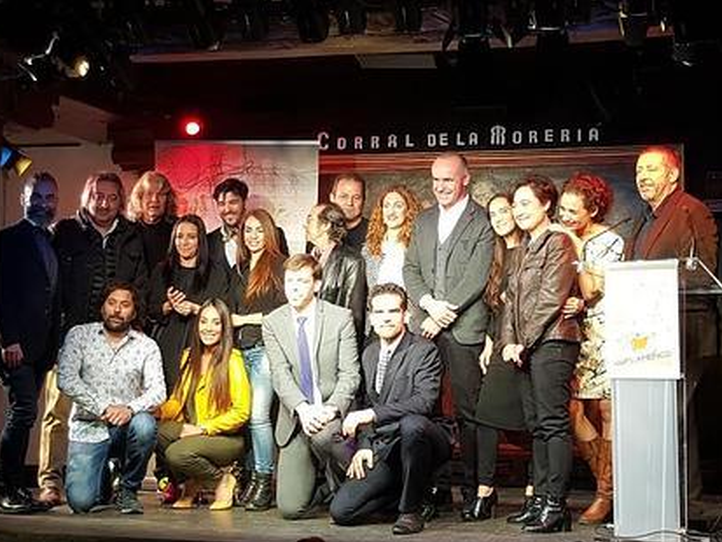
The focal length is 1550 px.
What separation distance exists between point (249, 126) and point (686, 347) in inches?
169

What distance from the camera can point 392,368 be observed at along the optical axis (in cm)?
921

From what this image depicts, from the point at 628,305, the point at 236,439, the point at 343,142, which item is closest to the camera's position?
the point at 628,305

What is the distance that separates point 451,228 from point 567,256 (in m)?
1.09

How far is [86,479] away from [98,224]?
5.73 ft

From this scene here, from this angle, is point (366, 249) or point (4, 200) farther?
point (4, 200)

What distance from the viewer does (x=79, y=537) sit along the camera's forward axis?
852 cm

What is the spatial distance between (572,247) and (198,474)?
2786 mm

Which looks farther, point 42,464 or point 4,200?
point 4,200

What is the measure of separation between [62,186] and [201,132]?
1816mm

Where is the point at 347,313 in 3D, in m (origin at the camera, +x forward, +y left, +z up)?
(9.57, 0.09, -0.26)

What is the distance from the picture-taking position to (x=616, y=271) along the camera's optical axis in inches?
328

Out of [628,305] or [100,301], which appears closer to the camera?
[628,305]

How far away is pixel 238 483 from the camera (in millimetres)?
9973

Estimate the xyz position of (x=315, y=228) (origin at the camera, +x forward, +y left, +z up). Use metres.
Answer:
(10.08, 0.30, 0.28)

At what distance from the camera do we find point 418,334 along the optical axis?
9.81 m

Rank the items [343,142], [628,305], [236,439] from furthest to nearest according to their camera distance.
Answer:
1. [343,142]
2. [236,439]
3. [628,305]

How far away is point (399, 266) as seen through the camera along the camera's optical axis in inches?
406

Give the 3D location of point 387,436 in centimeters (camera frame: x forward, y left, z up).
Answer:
(908, -15, -97)

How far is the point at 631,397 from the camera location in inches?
325

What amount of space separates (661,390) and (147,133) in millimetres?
5414

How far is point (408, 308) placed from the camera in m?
9.95

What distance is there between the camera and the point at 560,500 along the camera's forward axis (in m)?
8.77
